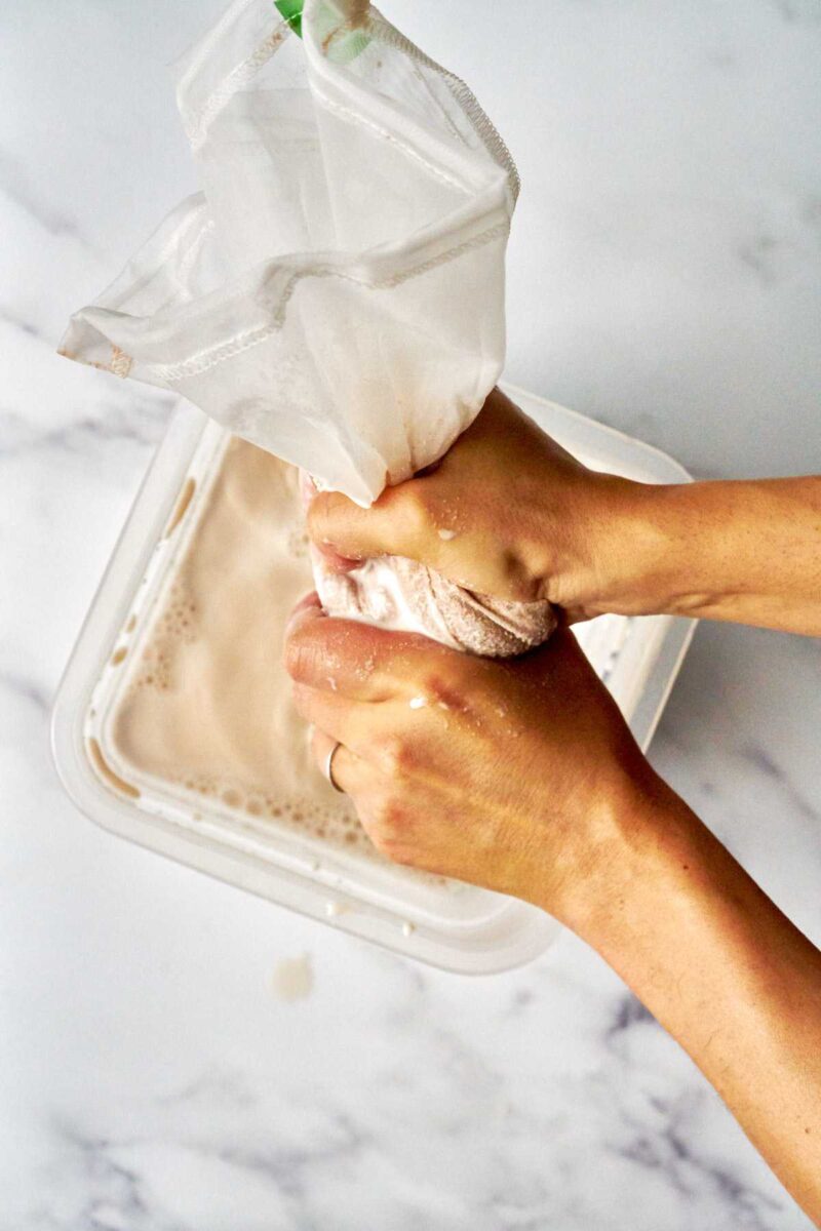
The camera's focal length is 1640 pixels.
Q: Let's figure out how wide the white plastic container at (284,849) is. Measure in mm.
A: 238 millimetres
